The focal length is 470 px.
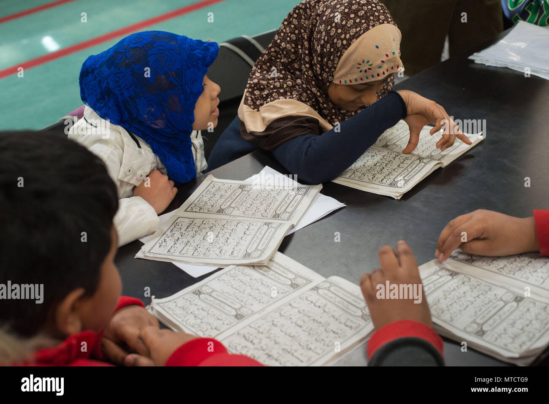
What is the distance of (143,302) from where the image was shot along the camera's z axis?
0.82 meters

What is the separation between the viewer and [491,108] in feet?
4.62

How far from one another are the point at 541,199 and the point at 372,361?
0.60m

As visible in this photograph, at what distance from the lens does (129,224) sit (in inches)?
38.4

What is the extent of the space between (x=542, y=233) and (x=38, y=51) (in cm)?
453

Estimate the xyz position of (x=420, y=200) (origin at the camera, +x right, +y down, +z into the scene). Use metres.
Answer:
(0.32, 0.00, 1.03)

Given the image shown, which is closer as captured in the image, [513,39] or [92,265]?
[92,265]

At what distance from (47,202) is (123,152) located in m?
0.66

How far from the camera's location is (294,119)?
1.27 meters

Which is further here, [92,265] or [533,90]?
[533,90]

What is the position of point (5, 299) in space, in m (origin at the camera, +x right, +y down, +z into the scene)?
(-0.27, 0.10, 0.48)

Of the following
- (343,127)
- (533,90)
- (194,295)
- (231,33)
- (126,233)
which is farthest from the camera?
(231,33)

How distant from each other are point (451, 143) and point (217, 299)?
0.72 metres

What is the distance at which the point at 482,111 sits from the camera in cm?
139

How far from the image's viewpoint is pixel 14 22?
4.93 metres

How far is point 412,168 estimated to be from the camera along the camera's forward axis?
115 cm

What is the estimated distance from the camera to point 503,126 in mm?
1308

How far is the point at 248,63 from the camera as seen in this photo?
69.0 inches

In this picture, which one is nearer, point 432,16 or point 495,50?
point 495,50

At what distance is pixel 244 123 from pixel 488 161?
65 cm

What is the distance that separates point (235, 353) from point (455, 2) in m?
2.18

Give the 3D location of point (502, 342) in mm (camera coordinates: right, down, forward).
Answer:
(325, 200, 672)

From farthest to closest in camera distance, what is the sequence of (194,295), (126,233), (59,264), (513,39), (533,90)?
(513,39) > (533,90) > (126,233) > (194,295) > (59,264)
